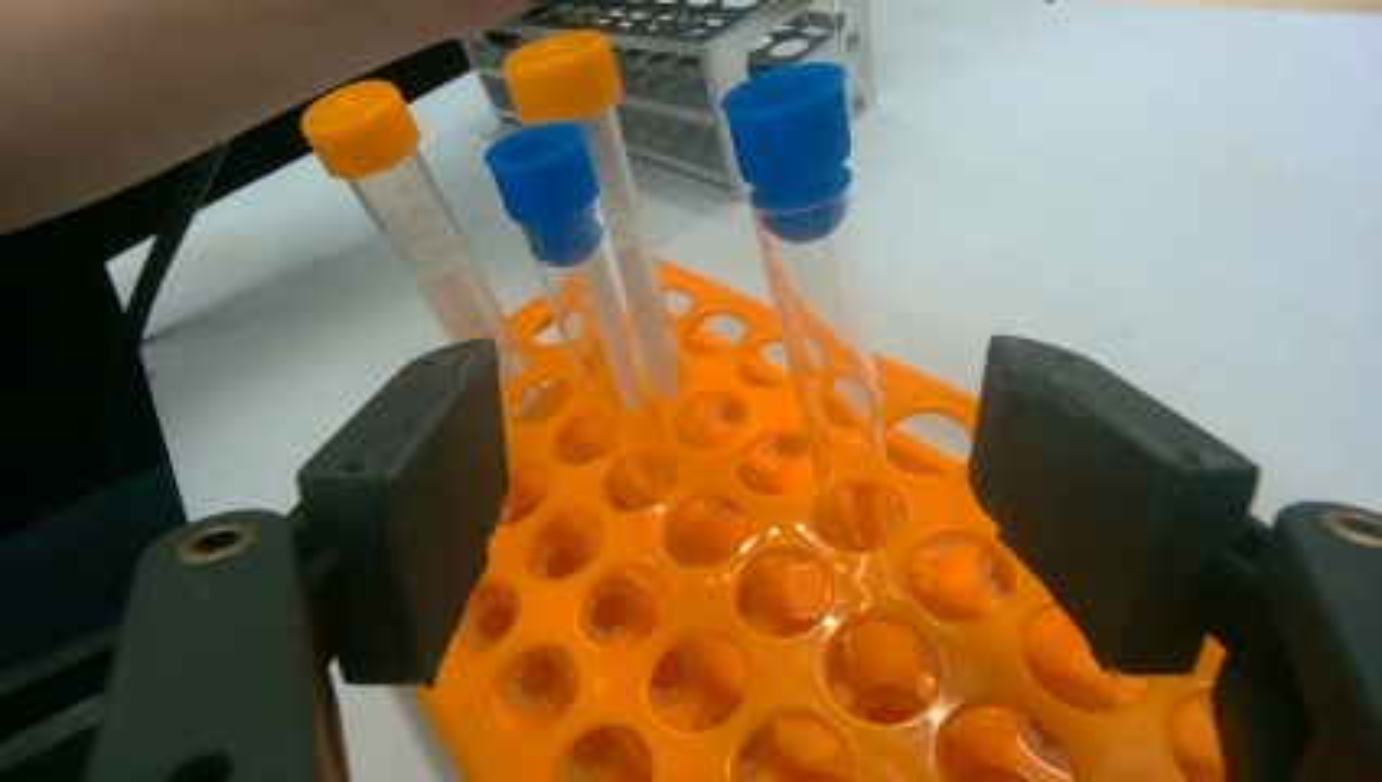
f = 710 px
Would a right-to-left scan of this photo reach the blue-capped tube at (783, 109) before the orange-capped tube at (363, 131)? Yes
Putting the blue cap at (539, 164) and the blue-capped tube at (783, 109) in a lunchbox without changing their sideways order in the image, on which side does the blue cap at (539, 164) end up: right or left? Left
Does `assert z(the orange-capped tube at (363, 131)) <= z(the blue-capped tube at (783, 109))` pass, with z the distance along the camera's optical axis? No
